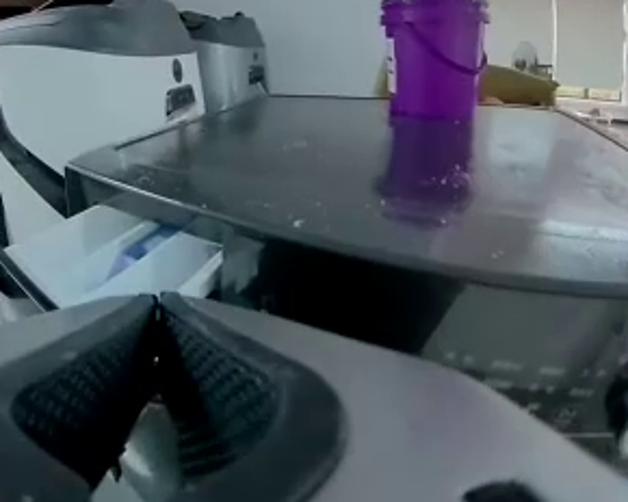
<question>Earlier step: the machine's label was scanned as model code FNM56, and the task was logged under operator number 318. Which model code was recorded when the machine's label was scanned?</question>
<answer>Model code FNM56.</answer>
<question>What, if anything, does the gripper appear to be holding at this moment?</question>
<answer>The gripper does not appear to be holding anything.</answer>
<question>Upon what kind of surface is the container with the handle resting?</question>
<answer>It is resting on the glossy, dark top of an appliance.</answer>
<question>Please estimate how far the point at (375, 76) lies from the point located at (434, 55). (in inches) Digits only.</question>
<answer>42.1</answer>
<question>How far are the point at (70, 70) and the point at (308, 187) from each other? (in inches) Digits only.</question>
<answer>17.8</answer>
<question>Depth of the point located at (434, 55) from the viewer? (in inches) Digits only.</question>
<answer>16.6</answer>
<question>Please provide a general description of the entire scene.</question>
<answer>A glossy dark-topped appliance stands in the middle of the view, with a purple bucket resting on top and an open white compartment at its front left. Other white and grey machines stand to the left, and a bright area with a window is visible at the upper right. Black textured gripper fingers appear in the foreground.</answer>
